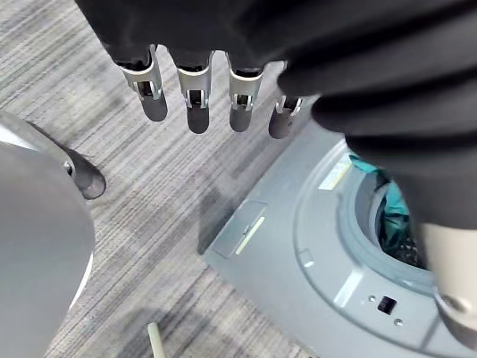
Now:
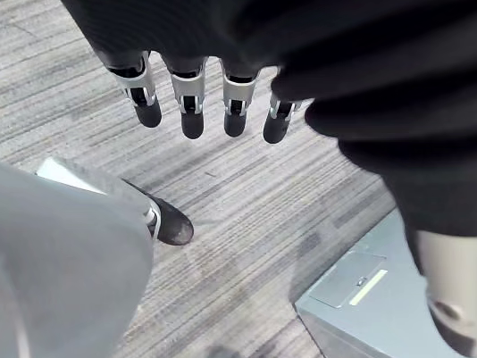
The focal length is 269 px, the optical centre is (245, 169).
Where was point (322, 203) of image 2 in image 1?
[216, 158]
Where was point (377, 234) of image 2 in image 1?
[267, 179]
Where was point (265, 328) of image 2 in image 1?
[180, 282]
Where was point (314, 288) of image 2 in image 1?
[217, 240]
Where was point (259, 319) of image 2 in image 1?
[173, 277]
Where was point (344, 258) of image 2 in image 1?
[241, 207]
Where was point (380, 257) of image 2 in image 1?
[263, 203]
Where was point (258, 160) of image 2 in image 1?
[136, 133]
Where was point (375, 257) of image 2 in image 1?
[261, 203]
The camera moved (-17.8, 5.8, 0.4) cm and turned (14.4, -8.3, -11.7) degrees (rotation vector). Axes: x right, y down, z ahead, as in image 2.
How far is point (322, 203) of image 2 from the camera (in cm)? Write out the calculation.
In image 1: (216, 158)
Lens distortion: small
Without the rotation = (216, 158) rotated by (-14.4, 8.3, 11.7) degrees = (251, 224)
Shift in x = 251 - 322 = -71 px
Pixels from centre = 251 - 245 = 6 px
Depth = (focal length * move right - pixels from centre * move ahead) / shift = (269 * (-17.8) - 6 * 0.4) / (-71) = (-4788.2 - 2.4) / (-71) = -4790.6 / (-71) = 67.5 cm
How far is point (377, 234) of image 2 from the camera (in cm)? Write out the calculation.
In image 1: (267, 179)
Lens distortion: small
Without the rotation = (267, 179) rotated by (-14.4, 8.3, 11.7) degrees = (299, 258)
Shift in x = 299 - 377 = -78 px
Pixels from centre = 299 - 245 = 54 px
Depth = (focal length * move right - pixels from centre * move ahead) / shift = (269 * (-17.8) - 54 * 0.4) / (-78) = (-4788.2 - 21.6) / (-78) = -4809.8 / (-78) = 61.7 cm
